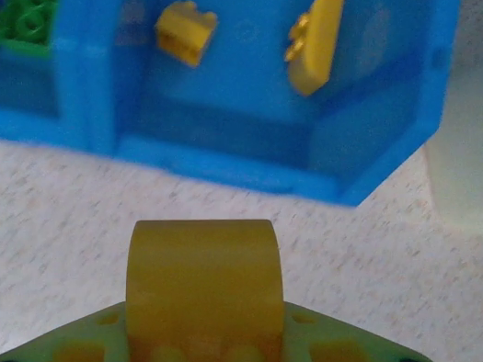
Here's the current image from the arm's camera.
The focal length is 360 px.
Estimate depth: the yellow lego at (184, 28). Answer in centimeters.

22 centimeters

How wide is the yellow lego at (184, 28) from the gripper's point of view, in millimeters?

34 millimeters

